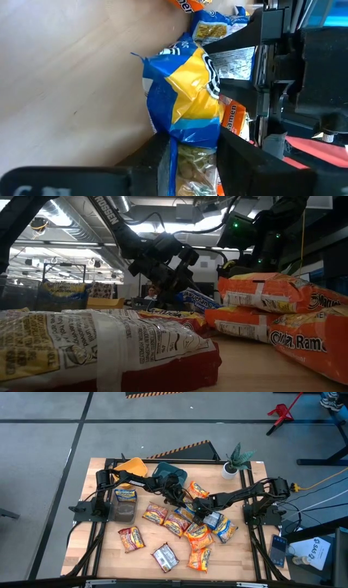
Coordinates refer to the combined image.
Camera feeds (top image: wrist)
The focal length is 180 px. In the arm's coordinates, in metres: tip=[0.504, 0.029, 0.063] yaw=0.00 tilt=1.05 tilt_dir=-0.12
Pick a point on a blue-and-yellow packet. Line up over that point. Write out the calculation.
Blue-and-yellow packet: at (185, 92)
Going straight down, the gripper lands at: (120, 107)
Offset right in the picture ≈ -0.019 m (measured in the arm's xy plane; from this camera angle, the point appears right of the landing spot)
Offset up in the picture ≈ 0.033 m
Picture right, in the arm's axes = (cos(yaw), sin(yaw)) = (cos(0.00), sin(0.00)) = (1.000, 0.000)
Picture up, in the arm's axes = (-sin(yaw), cos(yaw)) = (0.000, 1.000)
Move = offset right × picture right + offset up × picture up = -0.019 × (1.000, 0.000) + 0.033 × (0.000, 1.000) = (-0.019, 0.033) m
Goal = tip + move = (0.504, 0.029) + (-0.019, 0.033) = (0.485, 0.062) m
Distance to move = √((-0.019)² + 0.033²) = 0.038 m
Lined up before moving (within 0.02 m)? 0.038 ≥ 0.02, so no
